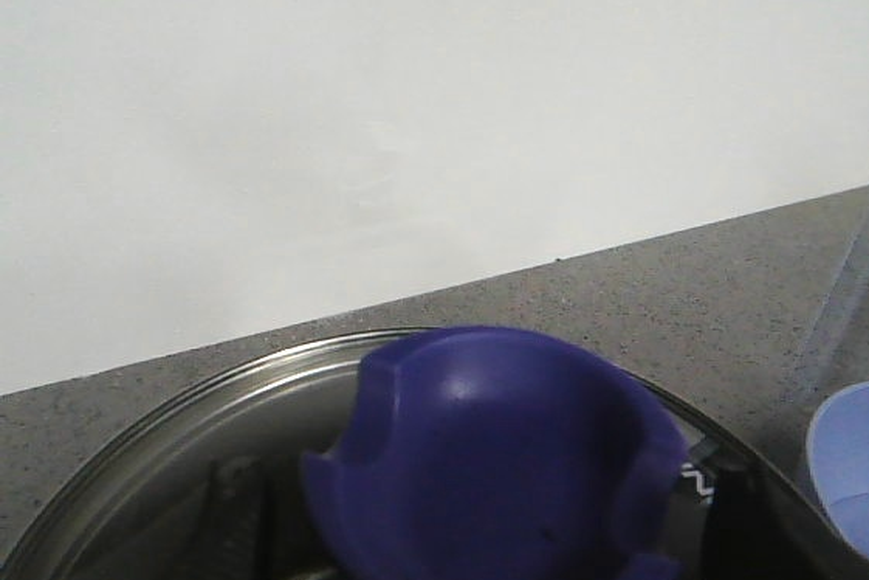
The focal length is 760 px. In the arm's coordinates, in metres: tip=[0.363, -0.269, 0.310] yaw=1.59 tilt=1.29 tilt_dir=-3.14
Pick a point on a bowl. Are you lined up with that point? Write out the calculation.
Bowl: at (493, 484)
Spot straight below the gripper: (493, 522)
Gap right in the picture ≈ 0.000 m
Gap up in the picture ≈ 0.007 m
Picture right, in the arm's axes = (cos(yaw), sin(yaw)) = (cos(1.59), sin(1.59)) = (-0.019, 1.000)
Picture up, in the arm's axes = (-sin(yaw), cos(yaw)) = (-1.000, -0.019)
Move = gap right * picture right + gap up * picture up = 0.000 * (-0.019, 1.000) + 0.007 * (-1.000, -0.019) = (-0.007, 0.000) m
New position = tip + move = (0.363, -0.269) + (-0.007, 0.000) = (0.356, -0.269) m
Length of the move = sqrt((-0.007)^2 + 0.000^2) = 0.007 m
Lined up (within 0.02 m)? 0.007 < 0.02, so yes
